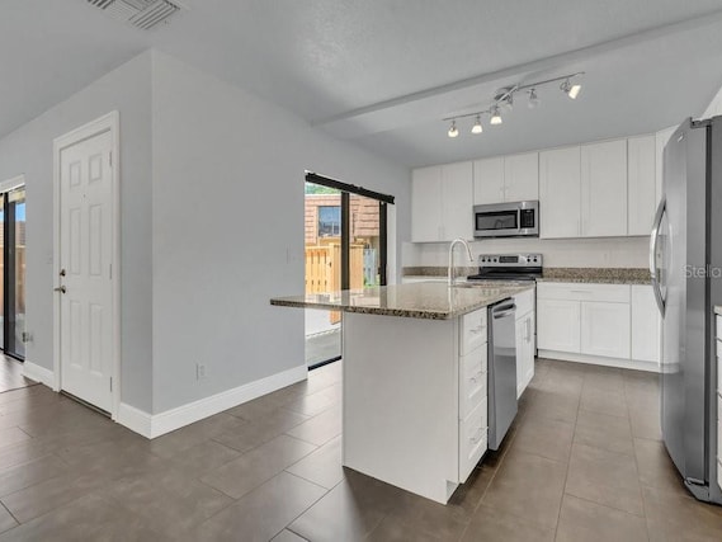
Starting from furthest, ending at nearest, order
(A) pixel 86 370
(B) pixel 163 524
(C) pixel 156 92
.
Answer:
(A) pixel 86 370
(C) pixel 156 92
(B) pixel 163 524

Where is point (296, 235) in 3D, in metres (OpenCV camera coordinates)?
(-0.58, -0.32, 3.45)

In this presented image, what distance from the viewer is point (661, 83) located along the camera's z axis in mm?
2812

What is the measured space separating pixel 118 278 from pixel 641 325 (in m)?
4.68

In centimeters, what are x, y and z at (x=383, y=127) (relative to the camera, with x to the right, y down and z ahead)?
(21, -134, 359)

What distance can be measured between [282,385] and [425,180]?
3.42 metres

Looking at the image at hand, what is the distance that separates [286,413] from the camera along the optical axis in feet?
9.06

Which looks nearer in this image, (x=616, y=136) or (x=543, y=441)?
(x=543, y=441)

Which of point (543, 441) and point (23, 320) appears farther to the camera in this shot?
point (23, 320)

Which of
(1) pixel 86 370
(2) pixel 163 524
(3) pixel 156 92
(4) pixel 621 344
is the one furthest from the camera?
(4) pixel 621 344

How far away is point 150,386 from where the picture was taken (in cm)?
237

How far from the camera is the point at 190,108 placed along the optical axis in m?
2.58

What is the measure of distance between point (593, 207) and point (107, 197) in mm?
4654

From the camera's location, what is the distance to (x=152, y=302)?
236 centimetres

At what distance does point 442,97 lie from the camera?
2920 mm

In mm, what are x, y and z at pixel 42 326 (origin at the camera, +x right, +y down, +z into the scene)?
(-2838, 497, 3373)

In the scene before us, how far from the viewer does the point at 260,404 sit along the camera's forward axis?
9.58ft

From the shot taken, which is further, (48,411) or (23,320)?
(23,320)

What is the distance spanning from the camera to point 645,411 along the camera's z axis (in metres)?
2.85

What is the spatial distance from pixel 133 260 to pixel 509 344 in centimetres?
242

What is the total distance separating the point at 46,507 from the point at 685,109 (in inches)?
200

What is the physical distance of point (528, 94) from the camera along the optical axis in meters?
2.95

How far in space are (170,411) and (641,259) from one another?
191 inches
